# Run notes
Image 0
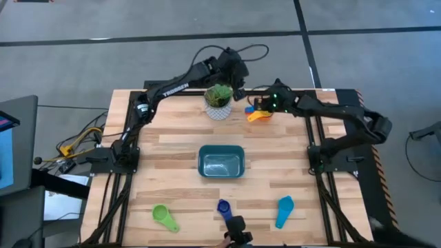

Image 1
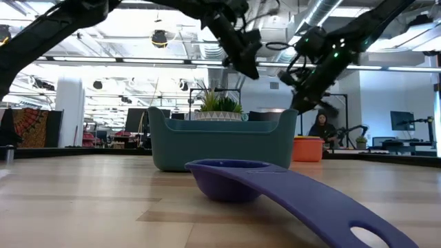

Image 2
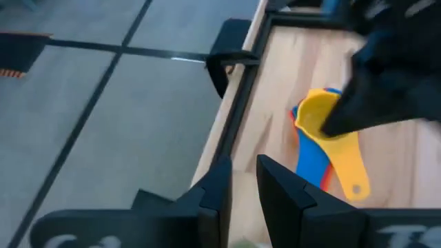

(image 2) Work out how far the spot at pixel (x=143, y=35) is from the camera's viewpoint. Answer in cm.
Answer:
178
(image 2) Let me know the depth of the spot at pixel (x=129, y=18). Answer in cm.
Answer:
192
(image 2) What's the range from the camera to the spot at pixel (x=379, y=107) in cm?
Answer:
18
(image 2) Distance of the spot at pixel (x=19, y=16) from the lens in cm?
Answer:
240
